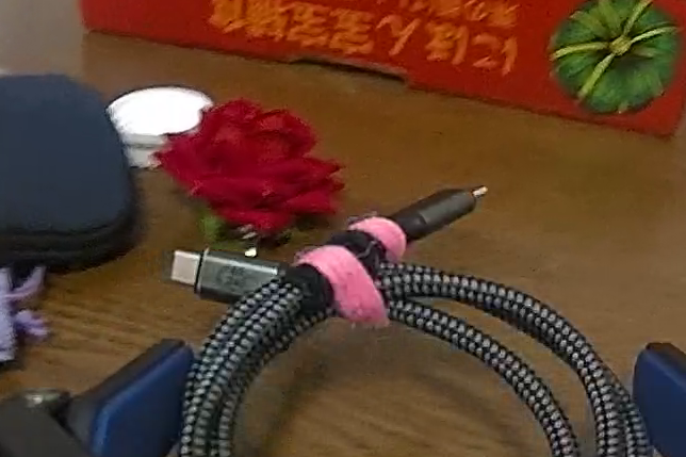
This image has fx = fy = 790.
width (the red fabric rose) ... 50 mm.
estimated depth of the red fabric rose ... 244 mm.
